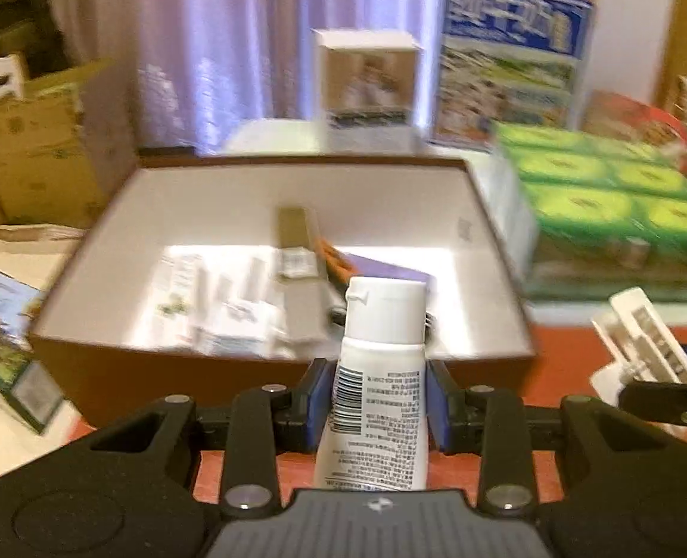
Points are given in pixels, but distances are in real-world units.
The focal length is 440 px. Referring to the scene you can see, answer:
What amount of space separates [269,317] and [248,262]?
117mm

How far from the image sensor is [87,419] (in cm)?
31.6

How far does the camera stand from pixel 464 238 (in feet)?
1.391

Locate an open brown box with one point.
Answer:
(286,377)

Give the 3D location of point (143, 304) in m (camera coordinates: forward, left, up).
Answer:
(0.435, 0.211, -0.027)

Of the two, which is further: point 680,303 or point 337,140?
point 337,140

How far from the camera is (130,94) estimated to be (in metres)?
1.560

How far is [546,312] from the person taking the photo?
1.381 feet

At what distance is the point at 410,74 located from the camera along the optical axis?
0.548m

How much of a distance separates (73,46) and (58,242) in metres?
1.058

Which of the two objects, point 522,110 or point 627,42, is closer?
point 522,110

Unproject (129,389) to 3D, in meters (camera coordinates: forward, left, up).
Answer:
(0.274, 0.147, -0.076)

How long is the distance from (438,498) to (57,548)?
5.7 cm

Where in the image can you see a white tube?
(378, 389)

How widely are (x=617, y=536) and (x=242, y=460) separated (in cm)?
6.2

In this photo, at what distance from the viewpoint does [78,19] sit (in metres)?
1.338

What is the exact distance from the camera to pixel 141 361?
25.0 cm

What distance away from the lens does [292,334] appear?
1.213 ft

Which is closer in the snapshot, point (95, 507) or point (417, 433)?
point (95, 507)
